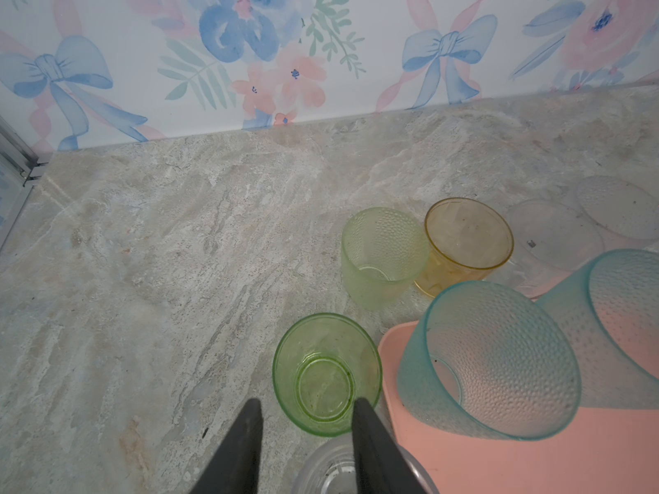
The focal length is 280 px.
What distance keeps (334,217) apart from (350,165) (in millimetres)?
95

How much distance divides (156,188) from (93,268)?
0.411 feet

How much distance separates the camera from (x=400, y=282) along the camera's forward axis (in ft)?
0.72

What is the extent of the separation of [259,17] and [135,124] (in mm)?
249

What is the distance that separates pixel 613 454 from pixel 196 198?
480 mm

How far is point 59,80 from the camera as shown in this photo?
1.200ft

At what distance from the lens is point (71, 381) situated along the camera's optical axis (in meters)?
0.24

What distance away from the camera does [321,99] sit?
471mm

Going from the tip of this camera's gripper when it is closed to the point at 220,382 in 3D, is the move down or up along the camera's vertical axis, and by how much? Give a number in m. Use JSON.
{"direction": "down", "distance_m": 0.065}

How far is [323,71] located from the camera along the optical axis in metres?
0.44

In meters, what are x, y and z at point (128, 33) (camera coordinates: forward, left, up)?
(0.347, 0.262, 0.259)

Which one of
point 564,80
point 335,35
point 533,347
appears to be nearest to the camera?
point 533,347

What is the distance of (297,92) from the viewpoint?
0.45 m

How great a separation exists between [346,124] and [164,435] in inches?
17.44

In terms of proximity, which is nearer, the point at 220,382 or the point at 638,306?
the point at 638,306

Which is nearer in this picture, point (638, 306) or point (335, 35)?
point (638, 306)

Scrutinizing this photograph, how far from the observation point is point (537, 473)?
0.738ft

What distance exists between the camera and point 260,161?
40.9cm

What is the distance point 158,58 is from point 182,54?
0.03m

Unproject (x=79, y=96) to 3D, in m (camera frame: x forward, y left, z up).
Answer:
(0.385, 0.368, 0.207)

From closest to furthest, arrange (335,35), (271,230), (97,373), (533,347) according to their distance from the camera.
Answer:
(533,347) → (97,373) → (271,230) → (335,35)

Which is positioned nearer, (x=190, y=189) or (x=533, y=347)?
(x=533, y=347)

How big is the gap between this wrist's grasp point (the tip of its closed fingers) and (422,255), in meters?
0.18

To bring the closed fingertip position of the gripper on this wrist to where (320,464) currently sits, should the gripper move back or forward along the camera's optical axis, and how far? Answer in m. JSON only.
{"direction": "forward", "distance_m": 0.059}

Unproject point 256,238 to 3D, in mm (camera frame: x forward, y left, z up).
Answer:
(336, 91, 9)

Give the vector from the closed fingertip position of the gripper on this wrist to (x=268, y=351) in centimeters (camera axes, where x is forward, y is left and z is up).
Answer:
(17.4, 5.3, -4.3)

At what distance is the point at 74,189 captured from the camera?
0.37 m
